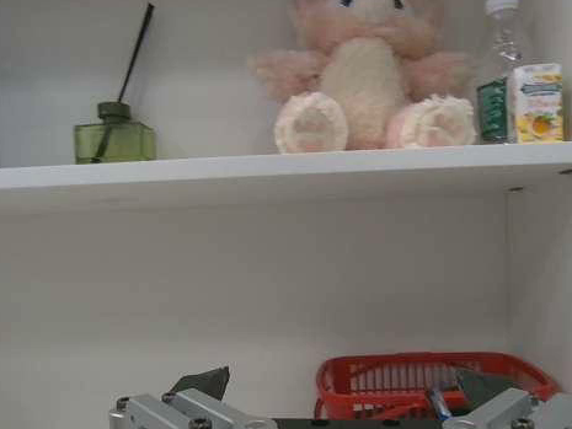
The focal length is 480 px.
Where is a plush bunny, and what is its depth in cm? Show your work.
Location: (370, 85)
Edge pixels: (251, 63), (457, 54)
Span in pixels = sqrt((457 - 251)^2 + (63 - 54)^2) = 206 px
Physical span ≈ 21.4 cm
Depth = focal length * physical span / span in pixels = 480 * 21.4 / 206 = 49.9 cm
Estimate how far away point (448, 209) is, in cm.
60.1
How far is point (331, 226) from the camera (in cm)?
60.7
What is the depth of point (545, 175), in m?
0.44
